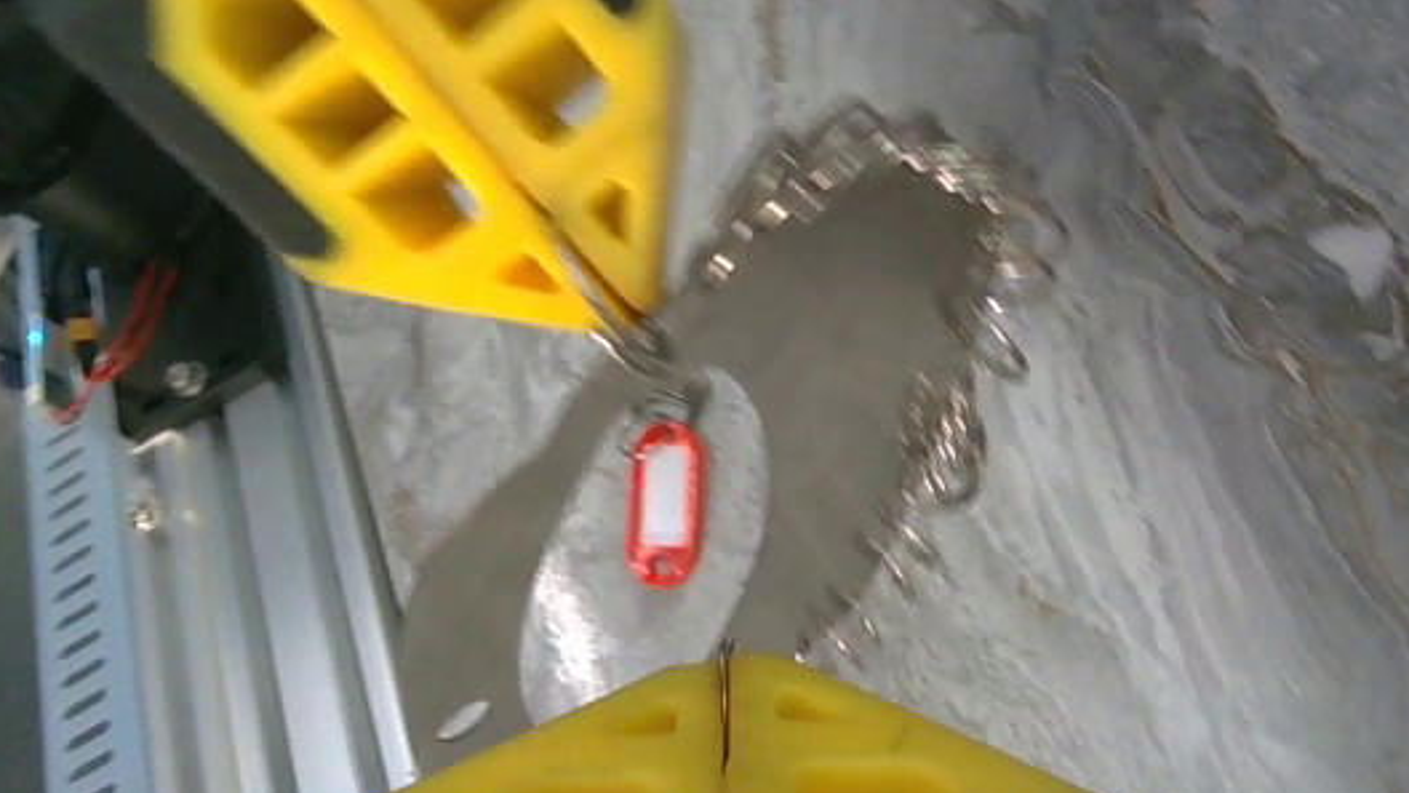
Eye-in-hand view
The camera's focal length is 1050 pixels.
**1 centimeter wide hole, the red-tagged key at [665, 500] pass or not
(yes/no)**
No

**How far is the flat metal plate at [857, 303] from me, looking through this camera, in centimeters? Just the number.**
31.9

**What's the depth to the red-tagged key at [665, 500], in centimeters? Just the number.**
30.7

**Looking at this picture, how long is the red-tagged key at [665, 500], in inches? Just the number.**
1.9

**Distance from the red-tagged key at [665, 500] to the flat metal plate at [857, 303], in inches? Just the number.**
3.3

